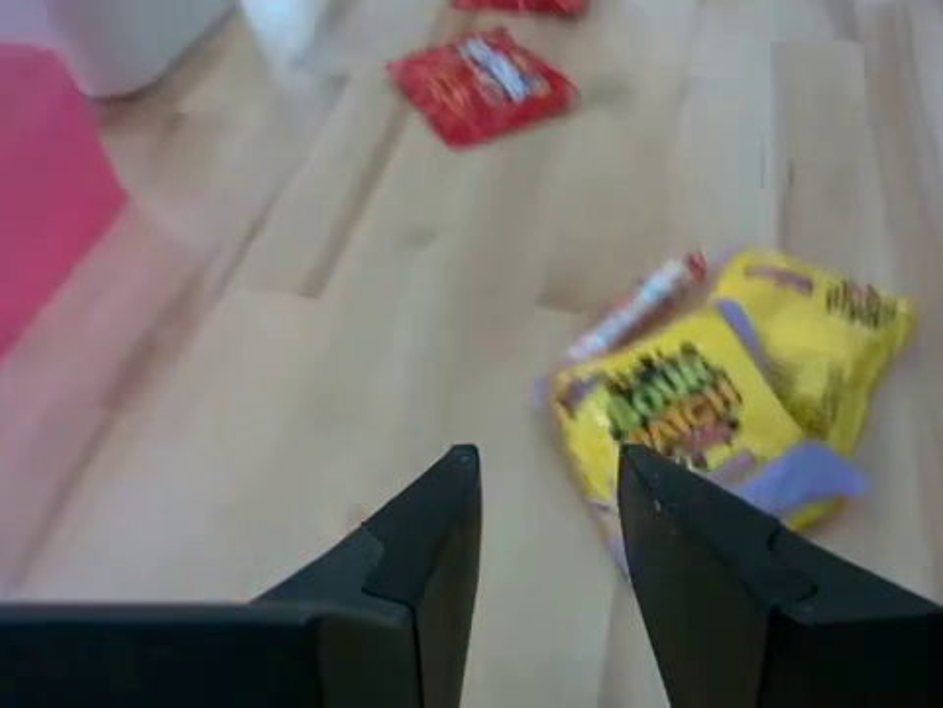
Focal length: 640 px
The red packet at [480, 85] is located twenty-seven centimetres from the end effector's fingertips.
Along where the gripper points, the separation between its tips and the yellow plastic candy packet at [676, 396] is nine centimetres.
With respect to the fingers, the yellow plastic candy packet at [676, 396] is located on the right.
